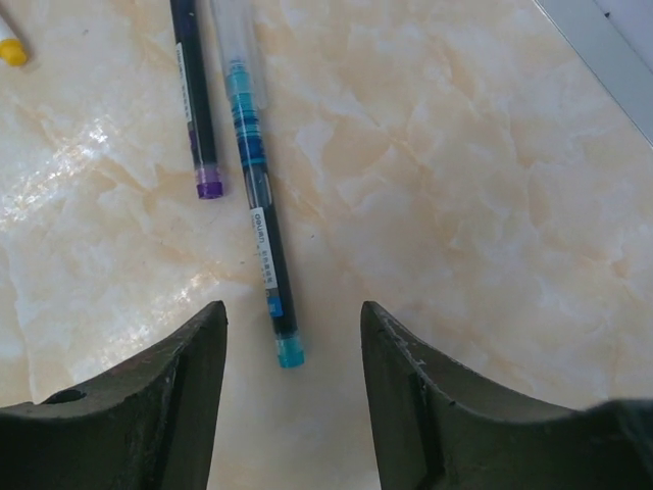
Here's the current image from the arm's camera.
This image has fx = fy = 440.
the surface at (637, 342) camera depth: 175mm
distance from camera to the surface at (257, 97): 166mm
d(the surface at (637, 342), the surface at (257, 97)): 174mm
the surface at (74, 166) camera distance: 166mm
the surface at (85, 258)–the surface at (74, 166) distance: 36mm
measured depth of the surface at (230, 260): 168mm
camera depth of the surface at (56, 80): 166mm
